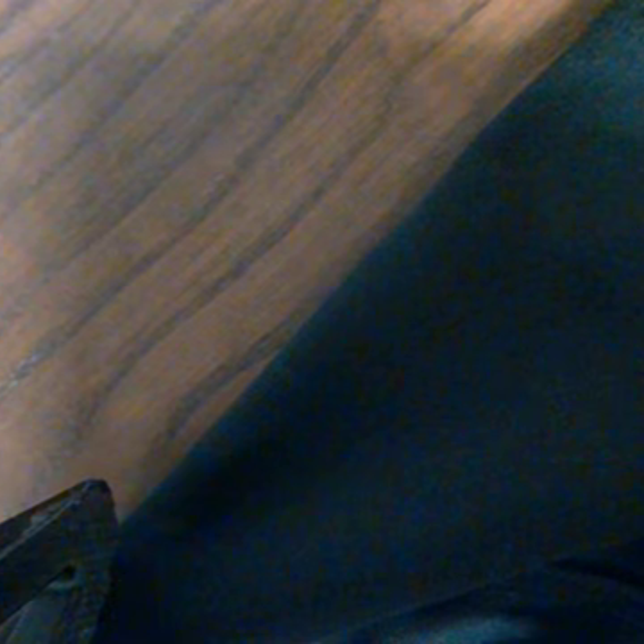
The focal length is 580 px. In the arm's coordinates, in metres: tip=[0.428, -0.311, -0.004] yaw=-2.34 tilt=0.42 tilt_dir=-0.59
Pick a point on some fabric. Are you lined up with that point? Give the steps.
Fabric: at (641, 347)
Where the gripper would land: (401, 516)
Error right in the picture ≈ 0.041 m
Error up in the picture ≈ 0.030 m
Picture right, in the arm's axes = (cos(yaw), sin(yaw)) = (cos(-2.34), sin(-2.34)) = (-0.696, -0.718)
Picture up, in the arm's axes = (-sin(yaw), cos(yaw)) = (0.718, -0.696)
Move = error right × picture right + error up × picture up = 0.041 × (-0.696, -0.718) + 0.030 × (0.718, -0.696) = (-0.007, -0.050) m
New position = tip + move = (0.428, -0.311) + (-0.007, -0.050) = (0.421, -0.361) m
Distance to move = √((-0.007)² + (-0.050)²) = 0.050 m
Lined up (within 0.02 m)? 0.050 ≥ 0.02, so no
